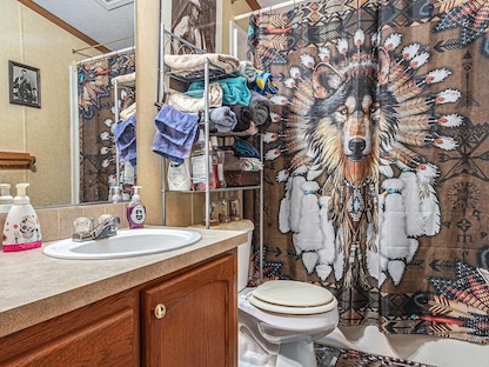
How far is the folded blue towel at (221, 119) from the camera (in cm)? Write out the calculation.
Endpoints: (209, 119), (237, 119)
True size ≈ 12.9 cm
Apparent size = 237 - 209 = 28 px
Focal length ≈ 340 px
Distance from the camera = focal length · true size / apparent size = 340 · 12.9 / 28 = 156.6 cm
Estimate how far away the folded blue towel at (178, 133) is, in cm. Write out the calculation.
Endpoints: (180, 111), (166, 158)
True size ≈ 23.0 cm
Apparent size = √((180 - 166)² + (158 - 111)²) = 49 px
Distance from the camera = focal length · true size / apparent size = 340 · 23.0 / 49 = 159.6 cm
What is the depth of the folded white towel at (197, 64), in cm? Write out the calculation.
Endpoints: (163, 62), (240, 63)
True size ≈ 36.7 cm
Apparent size = √((240 - 163)² + (63 - 62)²) = 77 px
Distance from the camera = focal length · true size / apparent size = 340 · 36.7 / 77 = 162.1 cm
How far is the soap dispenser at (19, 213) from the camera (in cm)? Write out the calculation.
Endpoints: (22, 183), (21, 250)
True size ≈ 20.3 cm
Apparent size = √((22 - 21)² + (250 - 183)²) = 67 px
Distance from the camera = focal length · true size / apparent size = 340 · 20.3 / 67 = 103.0 cm
